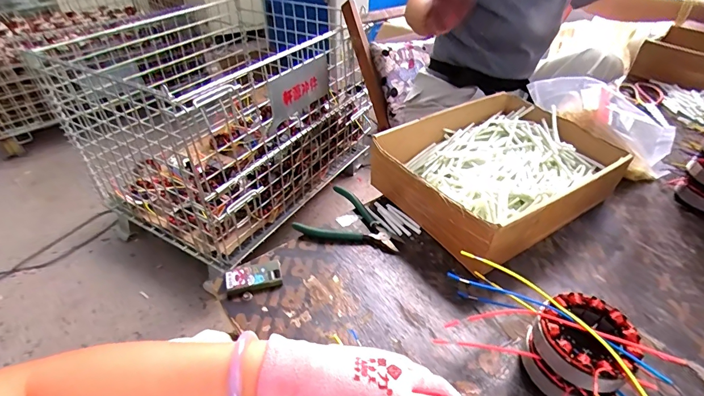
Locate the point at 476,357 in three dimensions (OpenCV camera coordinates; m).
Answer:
(0.133, 0.171, 0.417)

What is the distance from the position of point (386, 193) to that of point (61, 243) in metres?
1.291

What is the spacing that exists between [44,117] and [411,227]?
1.945 metres

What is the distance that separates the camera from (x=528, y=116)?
0.684 m

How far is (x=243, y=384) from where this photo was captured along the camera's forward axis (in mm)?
303

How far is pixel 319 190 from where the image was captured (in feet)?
4.544

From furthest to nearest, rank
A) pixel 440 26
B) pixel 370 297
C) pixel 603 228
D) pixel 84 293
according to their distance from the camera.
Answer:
pixel 84 293 > pixel 440 26 > pixel 603 228 > pixel 370 297

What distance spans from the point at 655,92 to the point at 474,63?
0.418 m

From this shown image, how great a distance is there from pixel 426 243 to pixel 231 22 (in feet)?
4.380

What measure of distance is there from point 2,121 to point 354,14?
1.603 meters

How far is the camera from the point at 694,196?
24.23 inches

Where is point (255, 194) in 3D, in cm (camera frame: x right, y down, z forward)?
(-26.3, -1.0, 105.8)

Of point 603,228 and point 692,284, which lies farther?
point 603,228

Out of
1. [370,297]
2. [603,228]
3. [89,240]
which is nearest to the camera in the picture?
[370,297]

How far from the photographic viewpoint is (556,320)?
367 mm

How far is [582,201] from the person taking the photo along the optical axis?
0.548 metres

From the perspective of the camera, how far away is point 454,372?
1.321 feet

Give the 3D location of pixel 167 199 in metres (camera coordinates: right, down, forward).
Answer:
(-0.558, 0.004, 1.181)

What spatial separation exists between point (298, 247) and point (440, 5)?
1.465 feet

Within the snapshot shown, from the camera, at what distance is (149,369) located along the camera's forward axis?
12.00 inches

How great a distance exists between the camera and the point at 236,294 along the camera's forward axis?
18.12 inches

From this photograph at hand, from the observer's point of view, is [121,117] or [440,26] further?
[121,117]

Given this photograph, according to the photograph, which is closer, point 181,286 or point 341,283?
point 341,283
